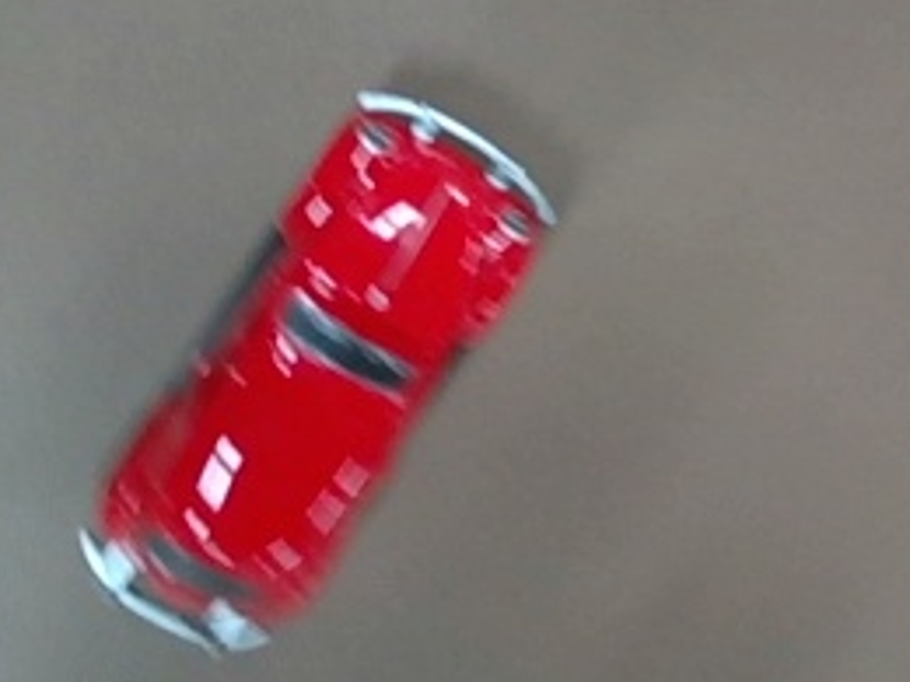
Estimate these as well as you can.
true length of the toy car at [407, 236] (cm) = 11.4
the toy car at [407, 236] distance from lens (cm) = 24.8
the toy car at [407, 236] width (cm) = 4.1
